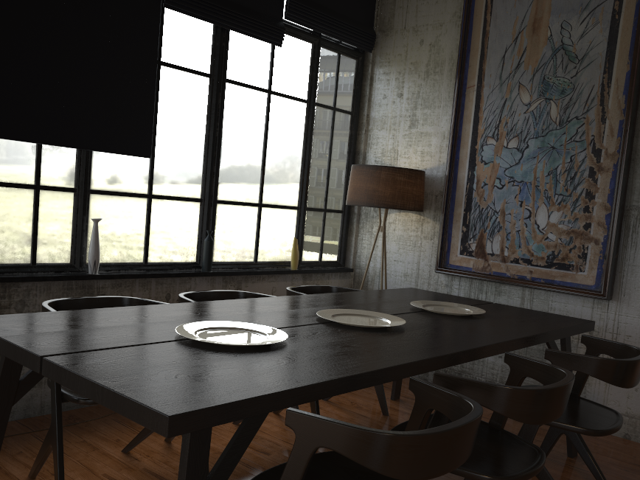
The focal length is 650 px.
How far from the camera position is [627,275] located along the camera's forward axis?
17.1 ft

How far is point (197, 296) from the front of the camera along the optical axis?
4472mm

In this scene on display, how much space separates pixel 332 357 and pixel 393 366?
0.27 m

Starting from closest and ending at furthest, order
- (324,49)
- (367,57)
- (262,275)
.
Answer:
1. (262,275)
2. (324,49)
3. (367,57)

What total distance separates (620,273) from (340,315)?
8.75ft

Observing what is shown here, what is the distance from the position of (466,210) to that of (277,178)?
181cm

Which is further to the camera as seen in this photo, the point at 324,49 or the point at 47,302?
the point at 324,49

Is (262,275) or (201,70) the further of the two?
(262,275)

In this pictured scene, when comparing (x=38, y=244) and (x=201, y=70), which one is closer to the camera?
(x=38, y=244)

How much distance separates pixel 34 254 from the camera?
4.57m

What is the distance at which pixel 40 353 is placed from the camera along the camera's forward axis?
251cm

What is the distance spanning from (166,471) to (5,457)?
3.12 ft

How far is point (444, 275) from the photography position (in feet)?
20.8

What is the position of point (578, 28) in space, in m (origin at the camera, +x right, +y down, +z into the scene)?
(2.16, -1.76, 5.47)

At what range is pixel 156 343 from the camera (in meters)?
2.82

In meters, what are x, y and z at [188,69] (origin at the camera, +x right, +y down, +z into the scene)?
(-1.06, -1.37, 5.36)

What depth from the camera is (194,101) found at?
5.44m

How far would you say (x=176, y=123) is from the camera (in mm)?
5332

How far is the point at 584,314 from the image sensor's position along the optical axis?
543 centimetres

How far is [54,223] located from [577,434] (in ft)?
12.6

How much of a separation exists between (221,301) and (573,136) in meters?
3.31

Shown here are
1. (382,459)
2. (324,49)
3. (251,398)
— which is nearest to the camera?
(382,459)

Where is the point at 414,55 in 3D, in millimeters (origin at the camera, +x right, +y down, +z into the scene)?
(947, -1852, 6630)
